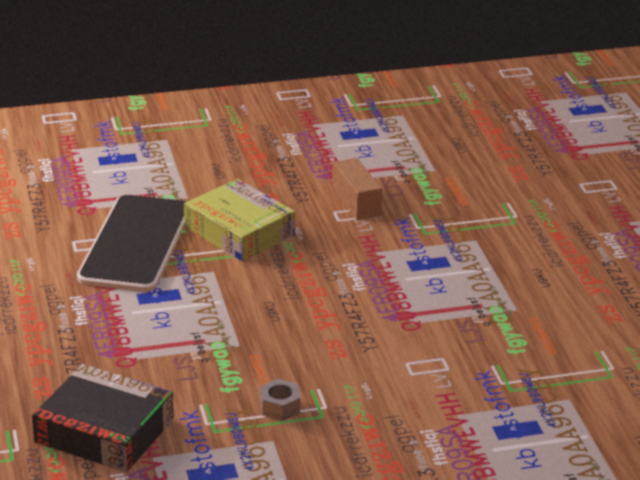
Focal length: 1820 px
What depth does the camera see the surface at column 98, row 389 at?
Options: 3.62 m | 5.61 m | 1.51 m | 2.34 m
1.51 m

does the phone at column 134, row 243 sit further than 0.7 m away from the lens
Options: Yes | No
Yes

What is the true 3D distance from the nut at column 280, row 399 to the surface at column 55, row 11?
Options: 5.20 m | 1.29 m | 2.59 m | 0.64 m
2.59 m

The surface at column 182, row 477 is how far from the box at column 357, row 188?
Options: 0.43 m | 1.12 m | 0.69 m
0.43 m

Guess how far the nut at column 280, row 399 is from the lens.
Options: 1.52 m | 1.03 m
1.52 m

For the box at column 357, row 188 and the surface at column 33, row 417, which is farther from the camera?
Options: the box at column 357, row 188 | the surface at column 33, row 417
the box at column 357, row 188

